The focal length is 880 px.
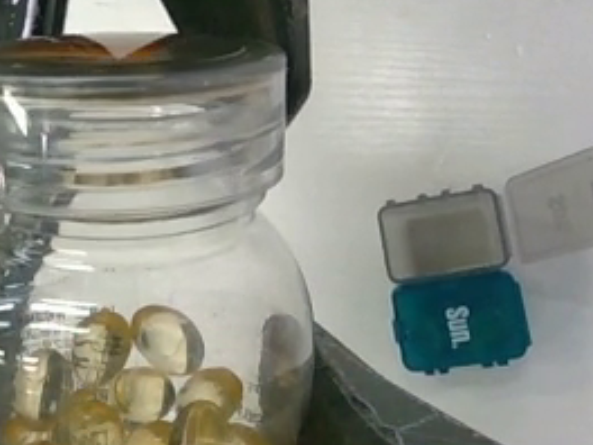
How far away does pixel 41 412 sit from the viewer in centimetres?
8.8

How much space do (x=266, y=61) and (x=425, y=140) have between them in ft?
0.781

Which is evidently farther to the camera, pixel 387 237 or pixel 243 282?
pixel 387 237

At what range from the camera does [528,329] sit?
290 millimetres

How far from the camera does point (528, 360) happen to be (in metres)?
0.310

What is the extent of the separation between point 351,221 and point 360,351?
0.046 meters

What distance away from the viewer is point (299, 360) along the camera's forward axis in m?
0.105

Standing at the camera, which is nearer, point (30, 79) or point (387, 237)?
point (30, 79)

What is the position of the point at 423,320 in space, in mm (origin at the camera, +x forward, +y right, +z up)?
(293, 39, -31)

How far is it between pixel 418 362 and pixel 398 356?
0.078 feet

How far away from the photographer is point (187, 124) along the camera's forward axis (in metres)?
0.085

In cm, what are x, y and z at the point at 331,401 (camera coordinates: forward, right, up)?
(10.8, 0.4, -2.1)

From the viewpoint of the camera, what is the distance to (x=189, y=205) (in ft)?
0.287

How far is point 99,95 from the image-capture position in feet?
0.269

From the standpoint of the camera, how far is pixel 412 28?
333 millimetres

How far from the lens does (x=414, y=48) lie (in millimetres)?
332

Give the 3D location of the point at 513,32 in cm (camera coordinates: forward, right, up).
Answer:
(32.8, 7.5, 6.7)

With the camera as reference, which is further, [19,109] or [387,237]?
[387,237]
